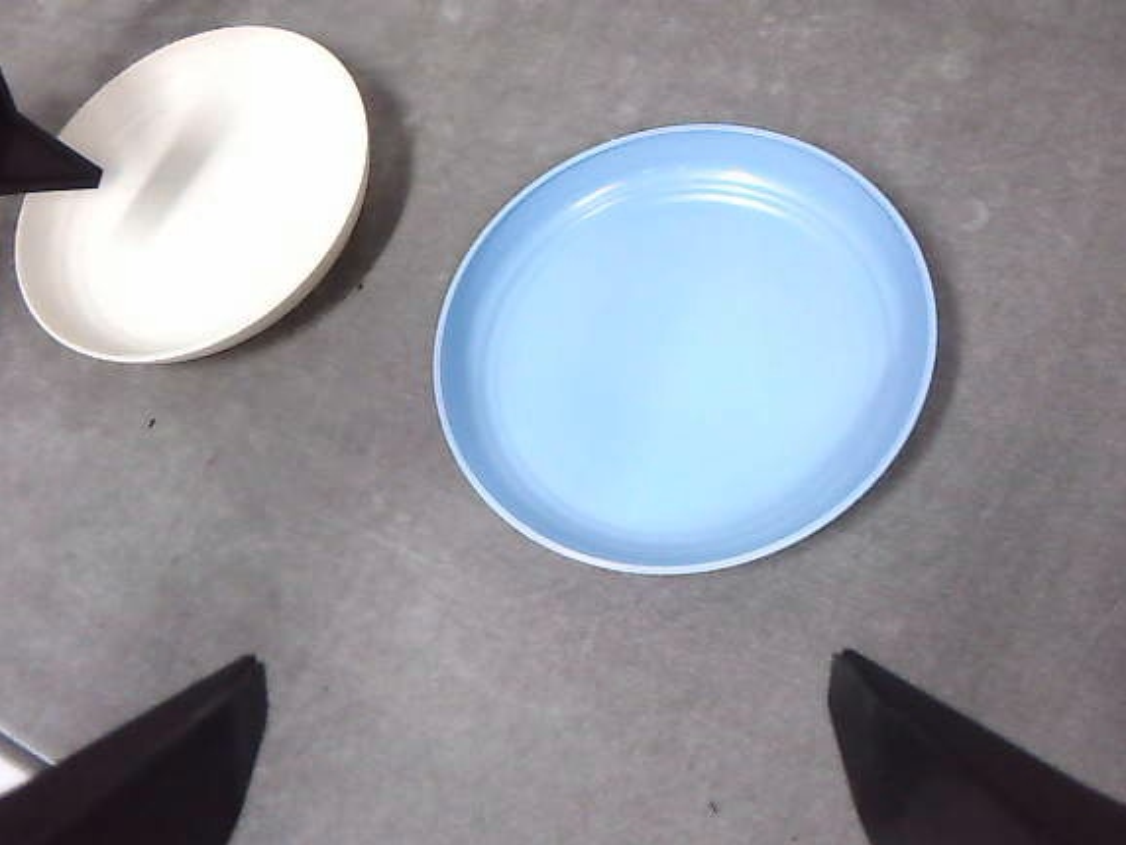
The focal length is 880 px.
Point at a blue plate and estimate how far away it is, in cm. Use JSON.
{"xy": [690, 346], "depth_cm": 37.6}
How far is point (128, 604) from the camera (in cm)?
40.3
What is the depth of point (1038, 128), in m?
0.378
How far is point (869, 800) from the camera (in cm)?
11.0
